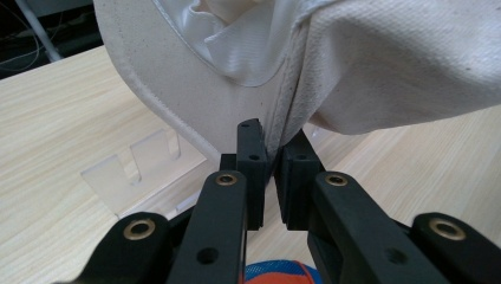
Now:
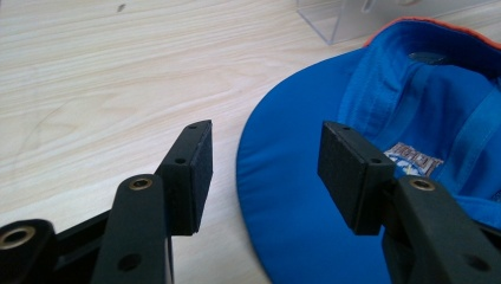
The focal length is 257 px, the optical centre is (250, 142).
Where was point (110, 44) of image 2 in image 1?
out of view
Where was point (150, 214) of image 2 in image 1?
on the gripper
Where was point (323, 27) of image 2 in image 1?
hidden
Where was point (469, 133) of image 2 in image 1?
out of view
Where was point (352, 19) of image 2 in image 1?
hidden
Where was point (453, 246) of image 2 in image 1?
on the gripper
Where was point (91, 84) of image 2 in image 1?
out of view
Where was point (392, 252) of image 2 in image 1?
on the gripper
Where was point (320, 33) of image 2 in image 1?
hidden
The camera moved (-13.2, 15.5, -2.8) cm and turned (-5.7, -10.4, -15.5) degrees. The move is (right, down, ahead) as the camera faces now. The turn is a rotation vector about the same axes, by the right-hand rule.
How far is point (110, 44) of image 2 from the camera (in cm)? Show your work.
Match in image 1: out of view, so can't triangulate
Depth: about 23.4 cm
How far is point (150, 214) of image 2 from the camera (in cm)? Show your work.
Match in image 1: it moves with the camera, so can't triangulate
Depth: about 6.1 cm
